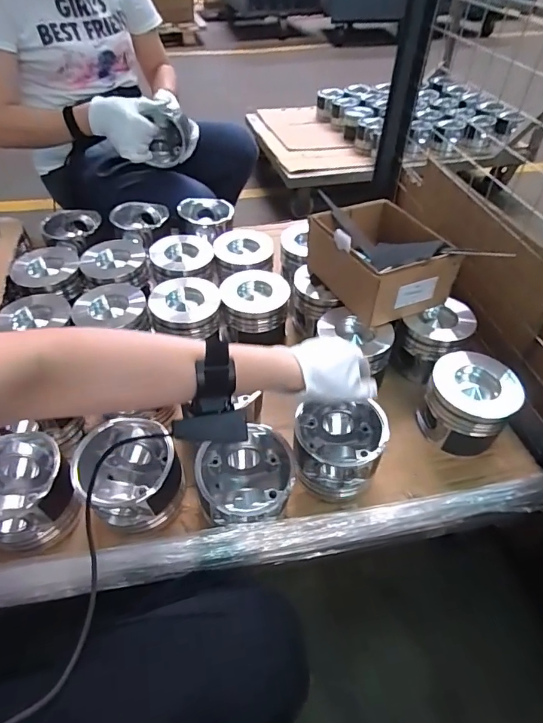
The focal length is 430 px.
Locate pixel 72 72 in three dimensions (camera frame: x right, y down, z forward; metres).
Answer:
(-0.450, -0.653, 0.980)

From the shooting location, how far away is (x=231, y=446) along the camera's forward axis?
20.43 inches

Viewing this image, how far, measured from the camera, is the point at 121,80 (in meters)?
1.060

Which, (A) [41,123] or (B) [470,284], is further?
(A) [41,123]

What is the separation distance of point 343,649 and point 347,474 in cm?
41.0

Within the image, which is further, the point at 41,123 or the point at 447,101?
the point at 447,101

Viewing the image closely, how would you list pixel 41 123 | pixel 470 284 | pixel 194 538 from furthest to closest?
pixel 41 123 → pixel 470 284 → pixel 194 538

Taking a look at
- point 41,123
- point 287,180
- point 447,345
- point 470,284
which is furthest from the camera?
point 287,180

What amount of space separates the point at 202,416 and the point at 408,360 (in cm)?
42.4

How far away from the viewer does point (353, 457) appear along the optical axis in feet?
1.670

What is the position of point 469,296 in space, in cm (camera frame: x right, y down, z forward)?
(32.8, -10.7, 71.7)

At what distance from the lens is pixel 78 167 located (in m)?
1.072

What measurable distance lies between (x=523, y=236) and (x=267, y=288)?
385 millimetres

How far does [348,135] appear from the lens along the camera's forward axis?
5.798 ft

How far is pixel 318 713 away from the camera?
665 mm

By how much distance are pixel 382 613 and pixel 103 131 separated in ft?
3.560

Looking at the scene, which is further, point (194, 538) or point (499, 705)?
point (499, 705)

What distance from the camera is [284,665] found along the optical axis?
0.369 metres

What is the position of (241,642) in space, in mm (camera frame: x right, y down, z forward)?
(-26, 241, 373)

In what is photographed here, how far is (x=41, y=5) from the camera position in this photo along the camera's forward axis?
2.963 ft

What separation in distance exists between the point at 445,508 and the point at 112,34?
1184 mm

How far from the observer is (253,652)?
371 mm

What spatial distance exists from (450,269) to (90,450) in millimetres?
549
